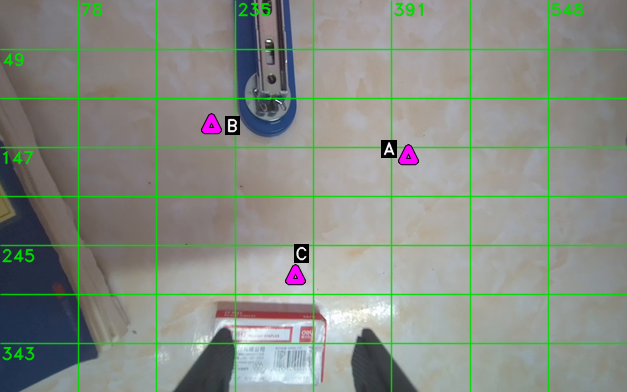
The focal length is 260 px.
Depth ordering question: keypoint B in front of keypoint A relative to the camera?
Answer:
Yes.
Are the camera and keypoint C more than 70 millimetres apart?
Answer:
Yes.
